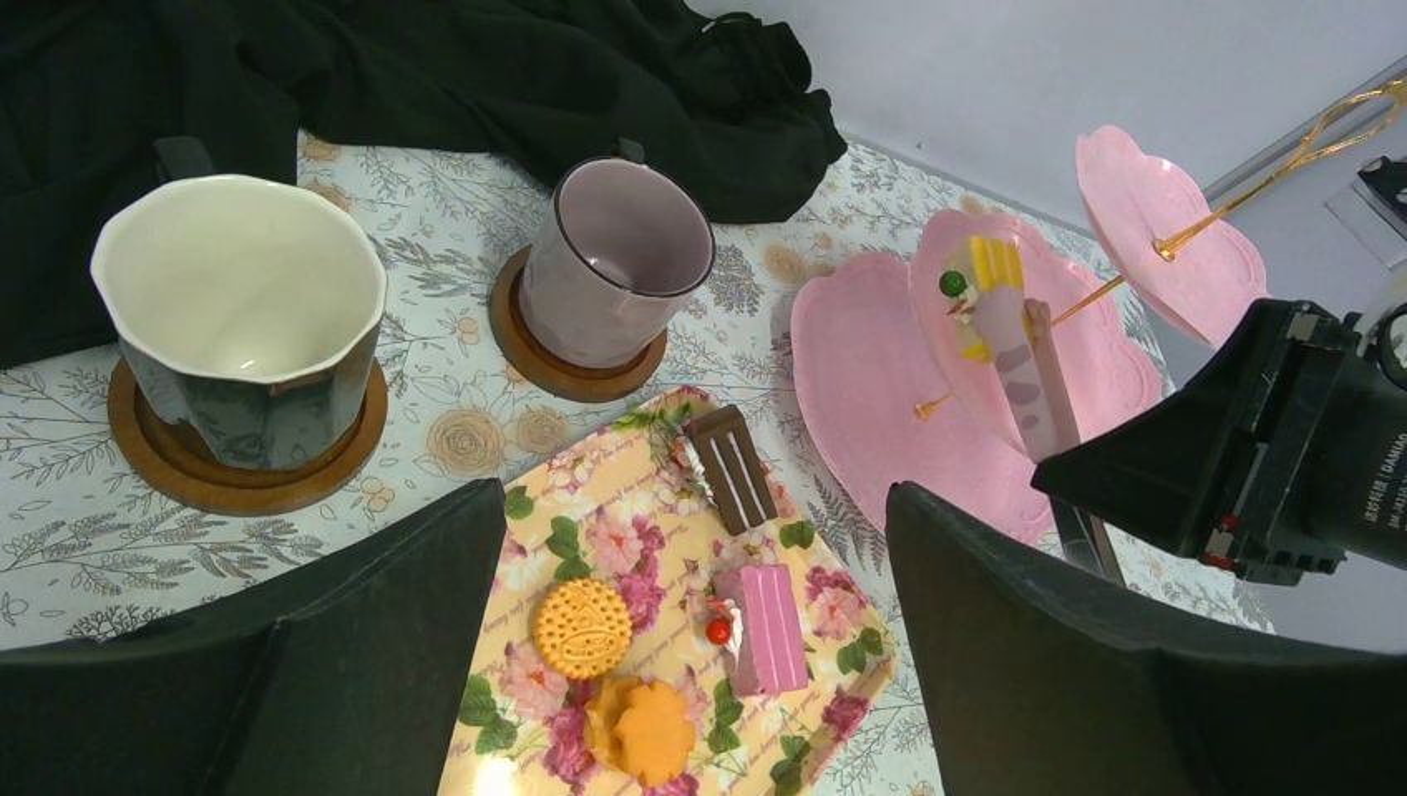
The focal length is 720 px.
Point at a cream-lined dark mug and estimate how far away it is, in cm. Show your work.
Location: (236, 269)
Endpoints: (185, 421), (291, 185)
Span in the image = √((291 - 185)² + (421 - 185)²) = 259 px
True span ≈ 9.1 cm
Depth = focal length × true span / span in the image = 720 × 9.1 / 259 = 25.3 cm
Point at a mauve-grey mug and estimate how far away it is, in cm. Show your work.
Location: (632, 232)
Endpoints: (535, 335), (678, 186)
Span in the image = √((678 - 535)² + (335 - 186)²) = 207 px
True span ≈ 11.4 cm
Depth = focal length × true span / span in the image = 720 × 11.4 / 207 = 39.7 cm
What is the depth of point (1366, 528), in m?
0.230
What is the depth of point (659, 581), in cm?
38.3
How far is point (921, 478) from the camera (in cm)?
51.9
